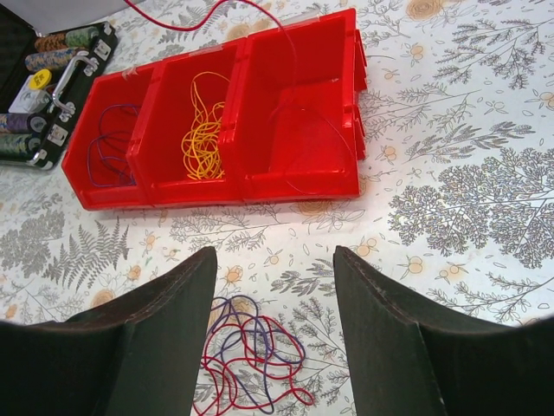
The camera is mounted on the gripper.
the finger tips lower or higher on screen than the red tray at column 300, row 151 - Lower
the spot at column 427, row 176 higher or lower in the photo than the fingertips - Higher
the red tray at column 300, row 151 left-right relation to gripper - Right
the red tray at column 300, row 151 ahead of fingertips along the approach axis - 21.6 centimetres
